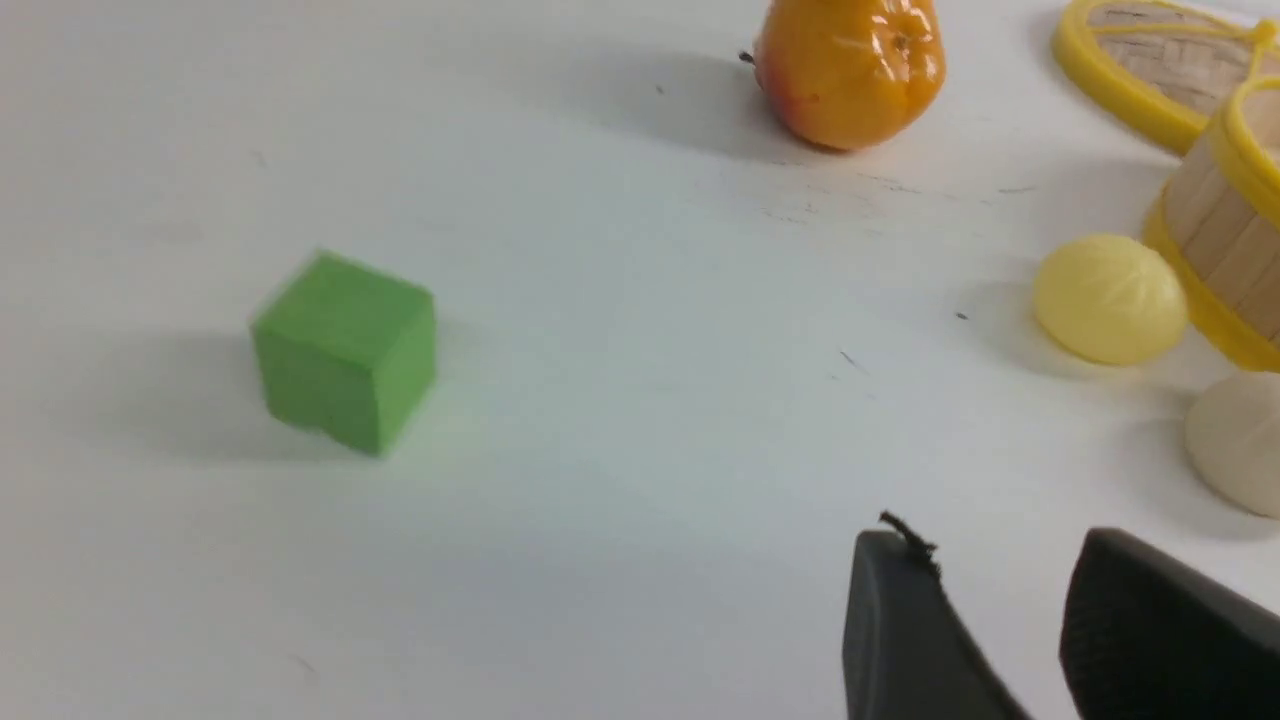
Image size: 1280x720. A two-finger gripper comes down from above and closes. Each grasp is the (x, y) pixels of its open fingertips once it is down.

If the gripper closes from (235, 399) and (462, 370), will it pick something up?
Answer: Yes

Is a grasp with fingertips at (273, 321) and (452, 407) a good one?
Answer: Yes

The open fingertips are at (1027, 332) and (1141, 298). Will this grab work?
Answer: Yes

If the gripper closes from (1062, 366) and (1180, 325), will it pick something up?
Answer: Yes

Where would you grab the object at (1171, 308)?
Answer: [[1033, 265], [1158, 378]]

